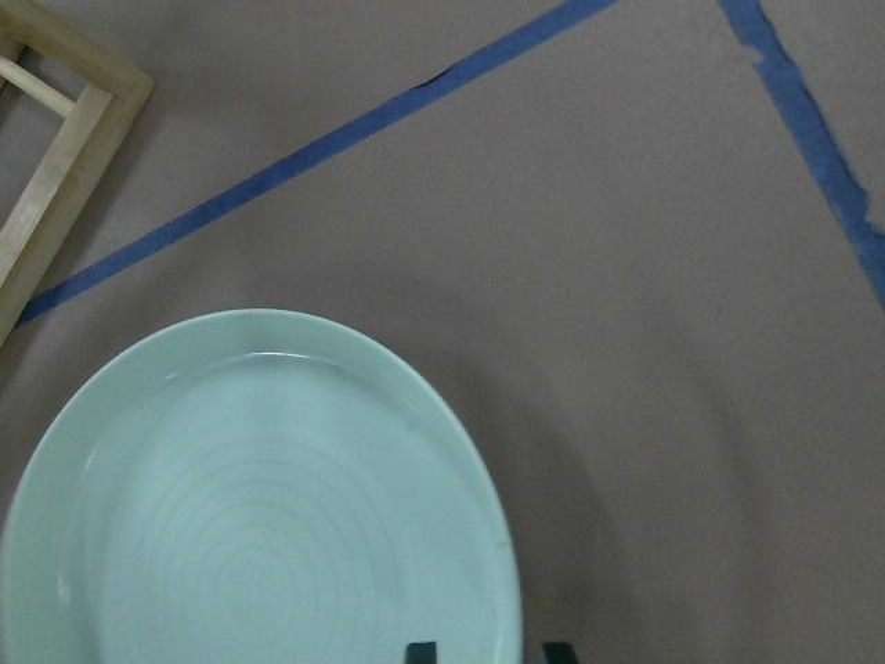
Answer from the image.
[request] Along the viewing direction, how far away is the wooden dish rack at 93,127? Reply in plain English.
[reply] Somewhere near 0.277 metres.
